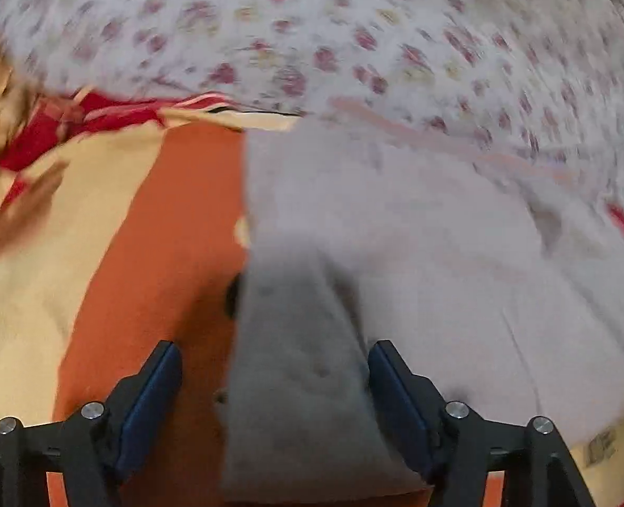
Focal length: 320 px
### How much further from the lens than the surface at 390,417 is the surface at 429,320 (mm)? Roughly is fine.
41 mm

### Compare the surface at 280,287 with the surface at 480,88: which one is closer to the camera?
the surface at 280,287

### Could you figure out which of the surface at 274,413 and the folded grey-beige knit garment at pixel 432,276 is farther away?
the folded grey-beige knit garment at pixel 432,276

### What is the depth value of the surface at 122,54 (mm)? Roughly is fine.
280 mm

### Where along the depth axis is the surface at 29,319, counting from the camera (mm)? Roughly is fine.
102 mm

